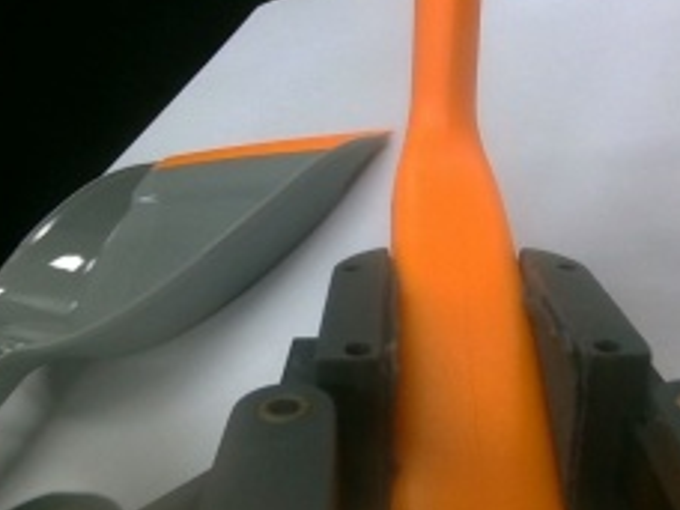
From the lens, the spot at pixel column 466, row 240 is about 3.7 in away.
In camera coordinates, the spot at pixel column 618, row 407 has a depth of 2.8 in.
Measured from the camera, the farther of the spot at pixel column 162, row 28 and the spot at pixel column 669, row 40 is the spot at pixel column 162, row 28.
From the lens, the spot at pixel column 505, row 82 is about 10.0 in away.
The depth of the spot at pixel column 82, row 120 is 35.2 in.
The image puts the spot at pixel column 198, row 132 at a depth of 16.1 in.
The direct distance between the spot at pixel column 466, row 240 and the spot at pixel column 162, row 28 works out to 38.3 in.
